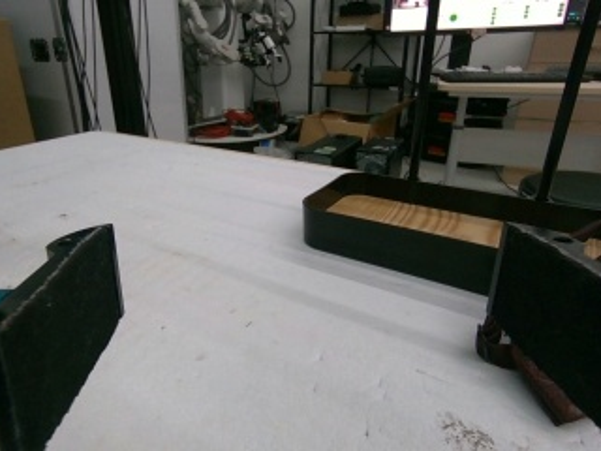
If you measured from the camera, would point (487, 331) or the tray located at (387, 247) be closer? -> Point (487, 331)
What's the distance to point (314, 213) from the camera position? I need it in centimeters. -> About 27.9 cm
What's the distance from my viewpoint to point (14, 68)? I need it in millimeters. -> About 1649 mm
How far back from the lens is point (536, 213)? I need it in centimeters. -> About 30.5 cm
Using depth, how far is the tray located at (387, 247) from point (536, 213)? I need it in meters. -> About 0.123 m
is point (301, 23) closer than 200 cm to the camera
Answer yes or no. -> No
